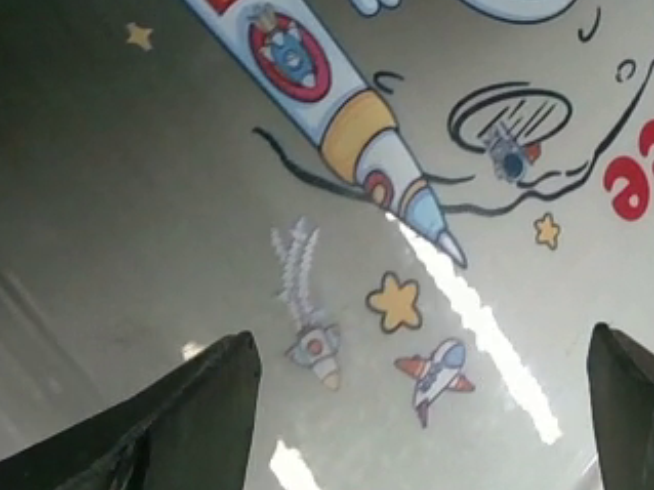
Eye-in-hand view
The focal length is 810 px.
<question>Which is the far one, the surface at (31, 212) or the surface at (384, 113)? Tell me briefly.</question>
<answer>Looks like the surface at (384, 113).</answer>
<question>Estimate the true distance between the surface at (11, 429) and the surface at (616, 109). Report lengths in millimeters. No need to be exact. Tell me briefly.</question>
<answer>Close to 192 mm.</answer>
<question>What is the distance between the camera and the surface at (616, 109)? Report lengths in millimeters. No need to be exact. Answer in a sentence.</question>
<answer>The camera is 249 mm from the surface at (616, 109).</answer>
<question>closest to cam between the surface at (447, 337) and the surface at (11, 429)? Tell me briefly.</question>
<answer>The surface at (11, 429), it seems.</answer>
<question>Are the camera and the surface at (419, 355) less than 500 mm apart?</question>
<answer>yes</answer>
